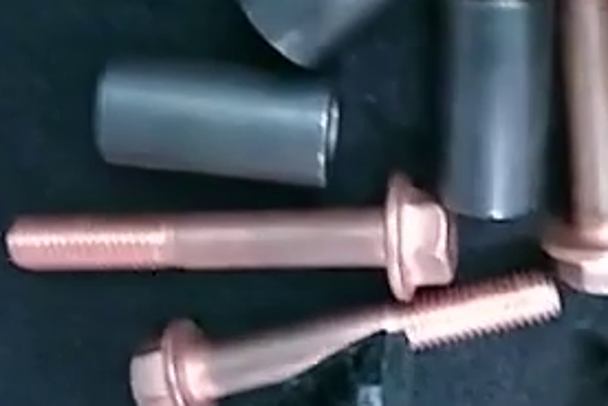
The longest measurement of the dark grey cylindrical sleeve at (205, 118) is around 3.7 cm.
When the copper bolt at (186, 371) and the dark grey cylindrical sleeve at (205, 118) are compared by distance to the camera, the closer is the dark grey cylindrical sleeve.
The real width of the dark grey cylindrical sleeve at (205, 118) is roughly 1.7 cm.
